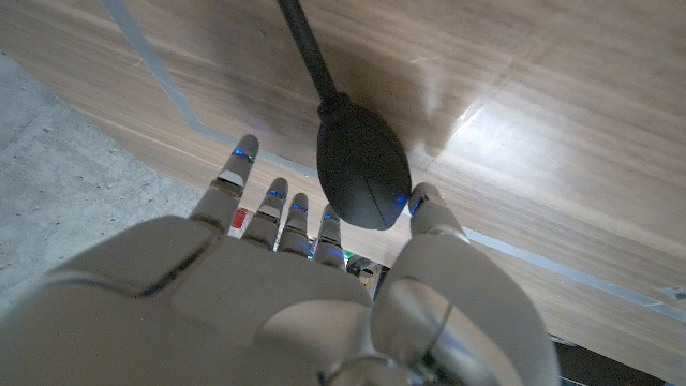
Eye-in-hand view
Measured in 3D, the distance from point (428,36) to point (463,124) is 2 in.
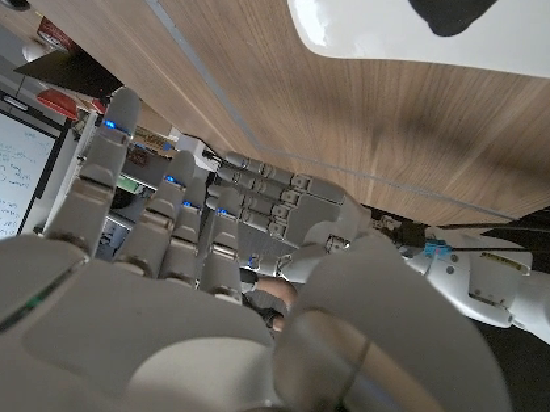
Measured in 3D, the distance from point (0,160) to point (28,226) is 17 in.
